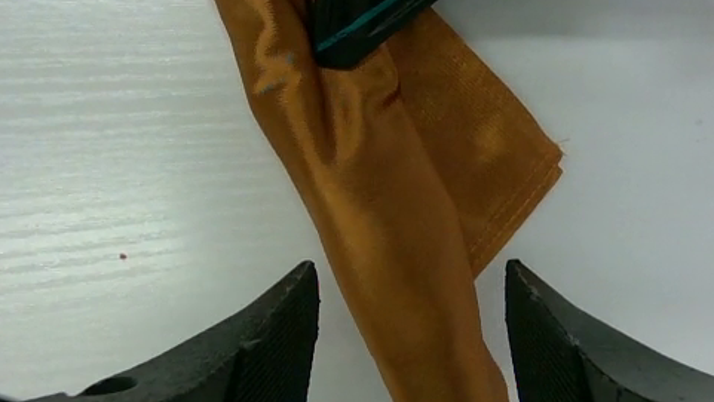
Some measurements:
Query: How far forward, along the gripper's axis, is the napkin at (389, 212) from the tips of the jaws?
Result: About 3.9 centimetres.
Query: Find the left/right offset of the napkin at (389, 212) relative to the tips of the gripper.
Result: 0.6 centimetres left.
